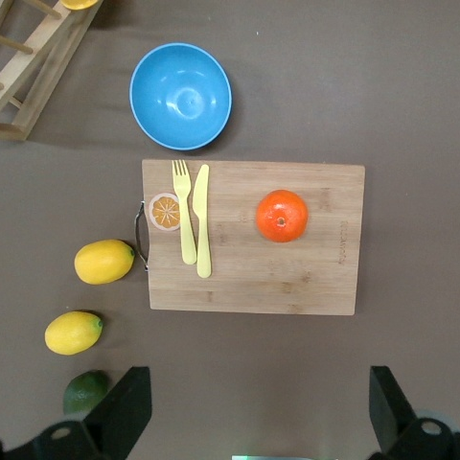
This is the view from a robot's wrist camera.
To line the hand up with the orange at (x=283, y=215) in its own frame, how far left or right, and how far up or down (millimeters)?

7 mm right and 58 mm up

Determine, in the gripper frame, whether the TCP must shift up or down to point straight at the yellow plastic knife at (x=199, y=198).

up

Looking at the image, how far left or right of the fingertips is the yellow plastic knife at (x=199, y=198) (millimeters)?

117 mm left

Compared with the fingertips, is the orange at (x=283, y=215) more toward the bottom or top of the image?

top

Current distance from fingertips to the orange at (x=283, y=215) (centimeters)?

35.2 cm

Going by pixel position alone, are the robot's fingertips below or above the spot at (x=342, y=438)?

above

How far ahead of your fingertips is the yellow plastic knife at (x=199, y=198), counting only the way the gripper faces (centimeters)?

39.8 cm

